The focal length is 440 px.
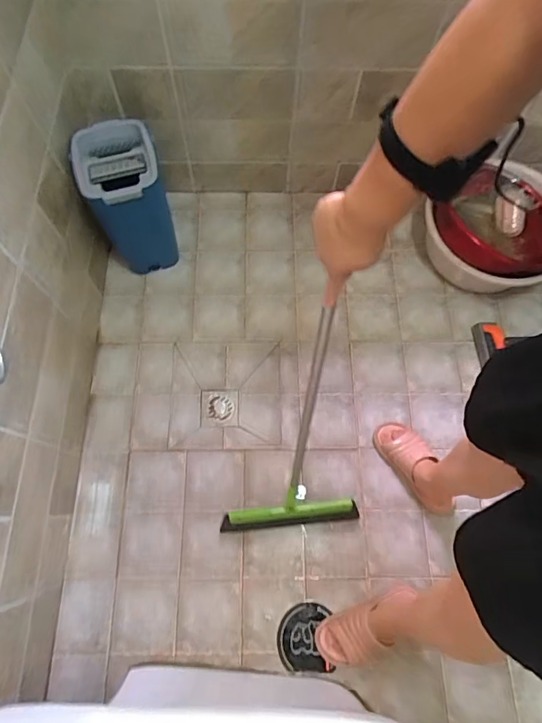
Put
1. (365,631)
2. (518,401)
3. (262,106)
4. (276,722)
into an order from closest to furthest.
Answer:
(518,401) < (276,722) < (365,631) < (262,106)

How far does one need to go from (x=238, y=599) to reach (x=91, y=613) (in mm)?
342

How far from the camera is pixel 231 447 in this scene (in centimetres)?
116.0

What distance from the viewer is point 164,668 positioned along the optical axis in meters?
0.985

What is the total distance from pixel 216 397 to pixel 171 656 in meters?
0.597

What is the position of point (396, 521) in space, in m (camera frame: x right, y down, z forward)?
(0.306, 0.390, 1.100)

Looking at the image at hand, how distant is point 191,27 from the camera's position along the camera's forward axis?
89.1cm

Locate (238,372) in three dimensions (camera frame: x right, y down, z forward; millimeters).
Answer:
(-93, 30, 1234)

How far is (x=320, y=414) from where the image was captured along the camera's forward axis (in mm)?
1184

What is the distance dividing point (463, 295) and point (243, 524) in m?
0.880

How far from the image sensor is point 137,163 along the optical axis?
0.999m

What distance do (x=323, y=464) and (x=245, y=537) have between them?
264 mm

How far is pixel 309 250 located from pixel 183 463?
2.388ft

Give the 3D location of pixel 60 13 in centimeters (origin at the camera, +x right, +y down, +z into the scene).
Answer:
(-44.6, -73.6, 89.9)

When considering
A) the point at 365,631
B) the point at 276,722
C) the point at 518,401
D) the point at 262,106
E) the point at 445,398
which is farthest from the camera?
the point at 445,398

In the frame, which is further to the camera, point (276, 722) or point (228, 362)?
point (228, 362)

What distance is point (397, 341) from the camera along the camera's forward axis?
1258 mm

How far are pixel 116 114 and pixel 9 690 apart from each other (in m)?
1.251

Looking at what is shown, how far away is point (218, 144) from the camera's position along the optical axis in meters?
1.216

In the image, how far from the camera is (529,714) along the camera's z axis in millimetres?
960

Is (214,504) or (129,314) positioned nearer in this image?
(214,504)

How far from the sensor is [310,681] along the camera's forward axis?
3.243 feet

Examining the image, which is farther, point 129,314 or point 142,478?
point 129,314
